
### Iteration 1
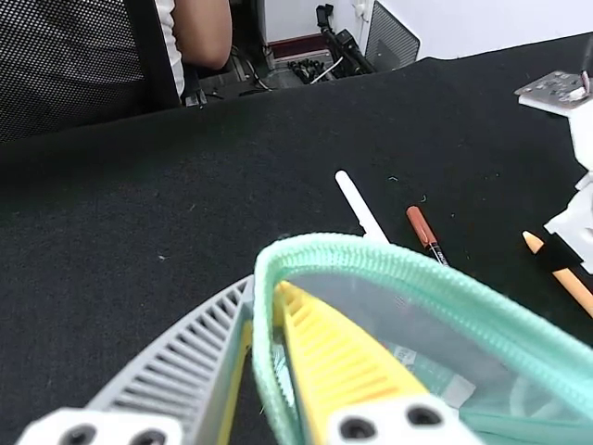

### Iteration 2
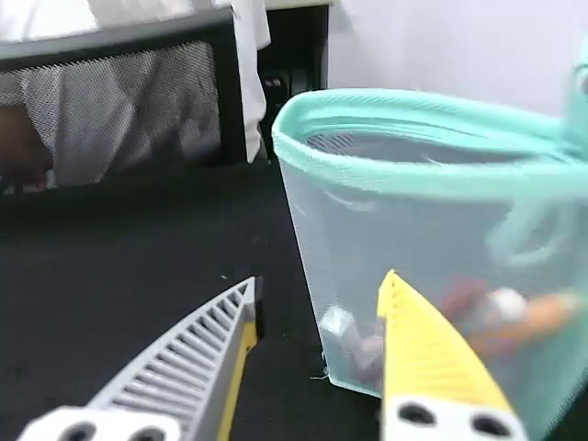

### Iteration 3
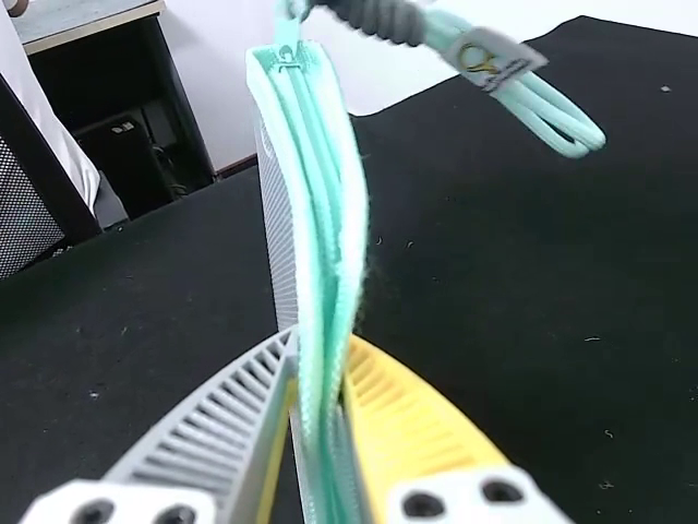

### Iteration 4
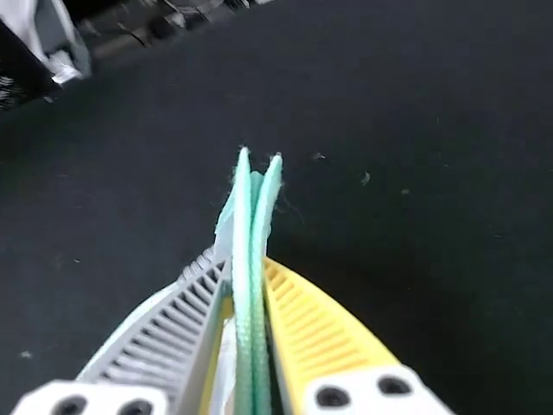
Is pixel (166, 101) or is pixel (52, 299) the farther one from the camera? Pixel (166, 101)
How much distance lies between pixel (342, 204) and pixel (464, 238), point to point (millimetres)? 77 mm
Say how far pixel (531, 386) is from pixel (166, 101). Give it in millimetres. 297 mm
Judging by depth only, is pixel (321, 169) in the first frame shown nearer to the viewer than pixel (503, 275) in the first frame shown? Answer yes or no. No
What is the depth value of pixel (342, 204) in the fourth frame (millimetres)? 260 mm
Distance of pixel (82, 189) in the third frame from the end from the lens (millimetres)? 458 mm
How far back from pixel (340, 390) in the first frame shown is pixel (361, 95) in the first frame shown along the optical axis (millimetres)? 311 mm
